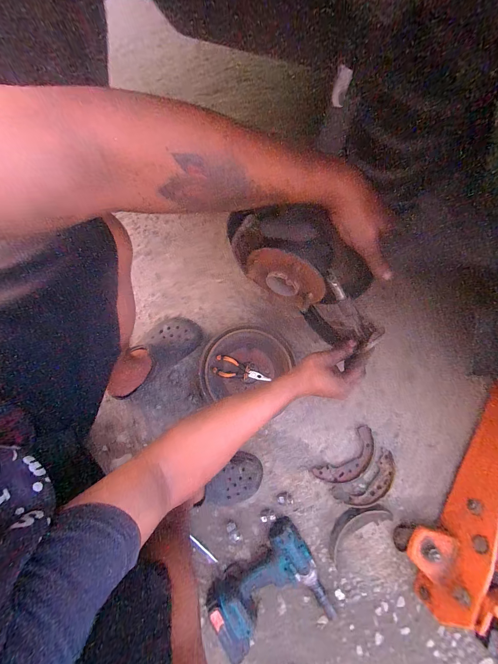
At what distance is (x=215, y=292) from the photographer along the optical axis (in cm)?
74.2

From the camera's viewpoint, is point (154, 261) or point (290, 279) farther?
point (154, 261)

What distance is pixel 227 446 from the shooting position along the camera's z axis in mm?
366

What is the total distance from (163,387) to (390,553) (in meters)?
0.668

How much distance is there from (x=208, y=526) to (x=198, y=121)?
752 millimetres

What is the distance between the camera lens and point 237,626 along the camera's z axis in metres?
0.503

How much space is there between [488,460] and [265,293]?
647 millimetres

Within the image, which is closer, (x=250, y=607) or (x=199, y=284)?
(x=250, y=607)

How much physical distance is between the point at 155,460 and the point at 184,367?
0.370m

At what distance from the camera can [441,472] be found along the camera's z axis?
0.630m

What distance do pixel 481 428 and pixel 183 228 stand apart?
945mm

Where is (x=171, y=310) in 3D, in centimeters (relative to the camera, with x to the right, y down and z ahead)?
(-21.8, -6.1, 72.7)

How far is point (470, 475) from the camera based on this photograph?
59.1cm

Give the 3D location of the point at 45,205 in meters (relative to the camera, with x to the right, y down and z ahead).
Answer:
(-0.142, -0.088, 0.182)

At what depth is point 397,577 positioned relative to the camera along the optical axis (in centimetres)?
59.6

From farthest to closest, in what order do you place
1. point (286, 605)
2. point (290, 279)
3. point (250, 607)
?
point (286, 605) > point (250, 607) > point (290, 279)

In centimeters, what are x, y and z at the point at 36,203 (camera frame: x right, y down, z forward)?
(-14.6, -8.8, 17.8)

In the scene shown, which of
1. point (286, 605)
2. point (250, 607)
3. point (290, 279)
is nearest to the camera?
point (290, 279)

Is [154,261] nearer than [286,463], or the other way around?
[286,463]

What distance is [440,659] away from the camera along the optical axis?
56.3 centimetres

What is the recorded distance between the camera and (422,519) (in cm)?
60.2

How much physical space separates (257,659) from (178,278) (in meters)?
0.912

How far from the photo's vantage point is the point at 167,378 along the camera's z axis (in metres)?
0.683
